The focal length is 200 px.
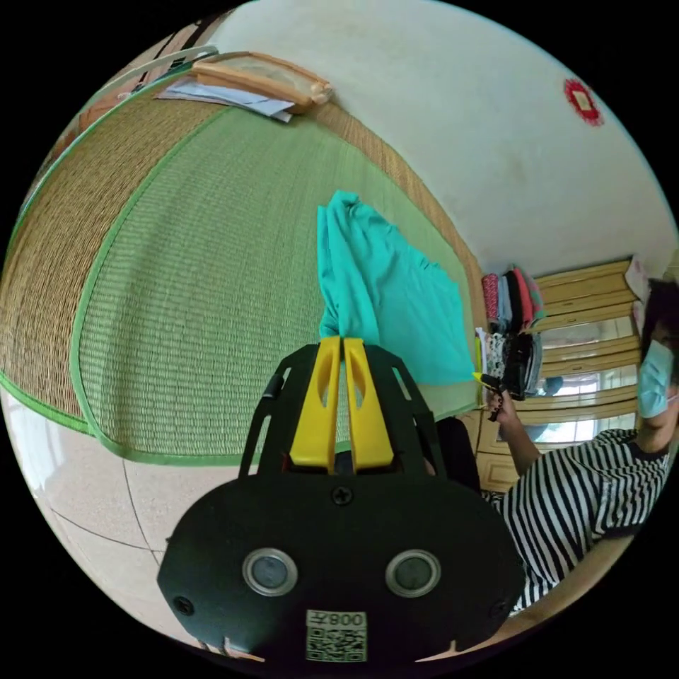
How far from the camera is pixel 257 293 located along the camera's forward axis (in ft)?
0.730

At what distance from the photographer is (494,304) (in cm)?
112.5

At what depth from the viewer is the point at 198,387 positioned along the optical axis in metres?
0.169

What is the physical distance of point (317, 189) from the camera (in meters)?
0.298

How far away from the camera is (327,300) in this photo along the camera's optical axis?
0.268 metres

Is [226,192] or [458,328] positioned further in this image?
[458,328]

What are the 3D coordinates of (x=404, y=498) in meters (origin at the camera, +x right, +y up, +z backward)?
(0.018, -0.043, -0.046)

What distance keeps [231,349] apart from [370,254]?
293 millimetres

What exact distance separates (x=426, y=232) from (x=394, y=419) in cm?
72.7

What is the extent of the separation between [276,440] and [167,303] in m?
0.195

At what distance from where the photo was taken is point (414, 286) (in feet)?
1.446

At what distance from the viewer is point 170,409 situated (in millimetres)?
146

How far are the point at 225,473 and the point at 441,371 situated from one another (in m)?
0.498

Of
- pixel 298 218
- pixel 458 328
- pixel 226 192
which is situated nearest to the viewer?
pixel 226 192

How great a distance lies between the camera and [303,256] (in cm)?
27.0

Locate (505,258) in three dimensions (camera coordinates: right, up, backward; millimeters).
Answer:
(1209, 656, -1097)

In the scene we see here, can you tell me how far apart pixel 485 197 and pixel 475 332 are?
71.3cm

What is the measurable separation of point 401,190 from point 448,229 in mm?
457

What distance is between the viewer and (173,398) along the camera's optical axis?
15.1cm

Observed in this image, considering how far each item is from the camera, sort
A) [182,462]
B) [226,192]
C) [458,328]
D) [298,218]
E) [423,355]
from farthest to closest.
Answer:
[458,328] > [423,355] > [298,218] > [226,192] > [182,462]

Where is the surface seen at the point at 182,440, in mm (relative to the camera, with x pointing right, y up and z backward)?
(-160, -93, -149)

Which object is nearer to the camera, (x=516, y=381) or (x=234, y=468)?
(x=234, y=468)

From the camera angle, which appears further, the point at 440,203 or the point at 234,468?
the point at 440,203
